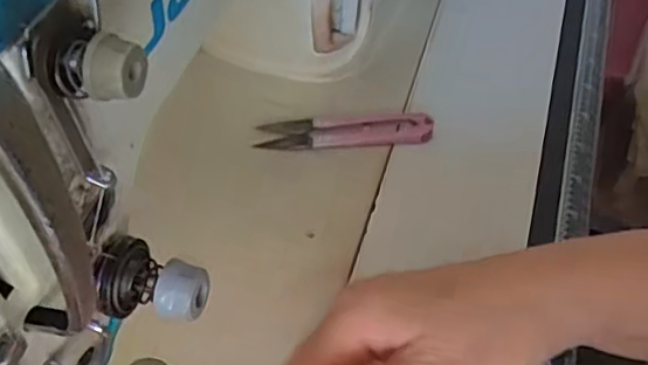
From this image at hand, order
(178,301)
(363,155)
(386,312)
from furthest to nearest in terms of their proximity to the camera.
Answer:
(363,155)
(386,312)
(178,301)

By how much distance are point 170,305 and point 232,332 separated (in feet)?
0.460

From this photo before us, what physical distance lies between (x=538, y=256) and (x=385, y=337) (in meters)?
0.073

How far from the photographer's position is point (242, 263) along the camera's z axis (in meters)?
0.363

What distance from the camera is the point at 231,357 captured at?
332 millimetres

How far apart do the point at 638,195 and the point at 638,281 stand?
0.472m

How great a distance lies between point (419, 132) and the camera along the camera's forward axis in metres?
0.407

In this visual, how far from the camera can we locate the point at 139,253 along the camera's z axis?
217 mm

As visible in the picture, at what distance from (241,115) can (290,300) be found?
12.8cm

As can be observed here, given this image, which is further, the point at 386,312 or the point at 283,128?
the point at 283,128

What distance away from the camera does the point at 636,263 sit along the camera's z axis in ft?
0.906

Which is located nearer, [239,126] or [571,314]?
[571,314]

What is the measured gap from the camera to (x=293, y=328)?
0.342 metres

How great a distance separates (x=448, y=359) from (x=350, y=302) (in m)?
0.040

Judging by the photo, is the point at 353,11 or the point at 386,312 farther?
the point at 353,11

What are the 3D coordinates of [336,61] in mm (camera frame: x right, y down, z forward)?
(7, -73, 438)

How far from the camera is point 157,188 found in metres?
0.373

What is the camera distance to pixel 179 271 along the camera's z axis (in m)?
0.206

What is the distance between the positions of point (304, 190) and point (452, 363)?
0.177 meters

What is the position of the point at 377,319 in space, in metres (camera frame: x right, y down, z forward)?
(0.018, 0.048, 0.247)

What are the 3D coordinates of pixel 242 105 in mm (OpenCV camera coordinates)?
(-49, -46, 437)

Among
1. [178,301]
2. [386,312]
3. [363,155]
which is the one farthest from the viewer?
[363,155]

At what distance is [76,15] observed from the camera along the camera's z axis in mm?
167
